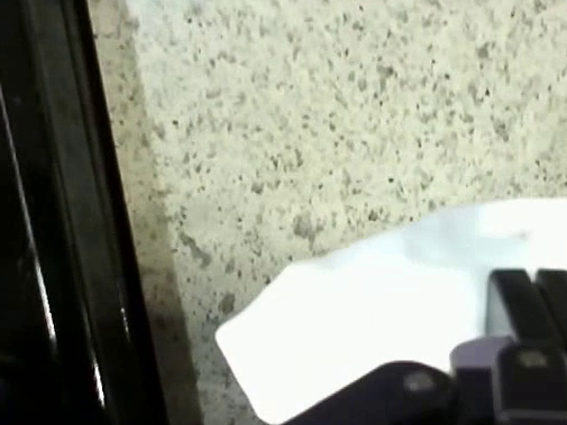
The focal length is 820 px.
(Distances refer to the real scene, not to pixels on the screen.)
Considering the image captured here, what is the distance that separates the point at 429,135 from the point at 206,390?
0.599 ft

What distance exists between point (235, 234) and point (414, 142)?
10.4cm

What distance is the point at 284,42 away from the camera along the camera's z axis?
411 mm

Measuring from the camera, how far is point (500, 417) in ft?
0.338

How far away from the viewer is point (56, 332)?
1.282 ft

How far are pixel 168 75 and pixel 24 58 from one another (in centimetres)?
7.5

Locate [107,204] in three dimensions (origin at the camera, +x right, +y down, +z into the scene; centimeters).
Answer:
(-8.7, -0.4, 42.7)

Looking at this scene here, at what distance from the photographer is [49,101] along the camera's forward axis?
0.375m

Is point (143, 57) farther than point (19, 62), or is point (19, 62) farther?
point (143, 57)

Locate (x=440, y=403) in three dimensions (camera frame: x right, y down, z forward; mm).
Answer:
(23, 28, 116)

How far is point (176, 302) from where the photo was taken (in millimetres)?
442

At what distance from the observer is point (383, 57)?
15.95 inches

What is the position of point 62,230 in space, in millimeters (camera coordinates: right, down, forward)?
(-96, 8, 379)

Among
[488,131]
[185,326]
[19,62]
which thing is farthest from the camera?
[185,326]

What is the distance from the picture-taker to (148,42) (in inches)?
16.49

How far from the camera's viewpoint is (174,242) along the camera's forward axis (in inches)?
17.17

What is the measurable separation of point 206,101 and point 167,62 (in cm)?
2.6

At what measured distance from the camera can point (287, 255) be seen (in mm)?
431

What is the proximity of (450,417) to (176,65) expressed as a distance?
32.8 centimetres

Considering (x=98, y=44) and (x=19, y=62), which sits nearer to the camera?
(x=19, y=62)

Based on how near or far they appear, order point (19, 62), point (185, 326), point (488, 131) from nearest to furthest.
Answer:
point (19, 62) < point (488, 131) < point (185, 326)
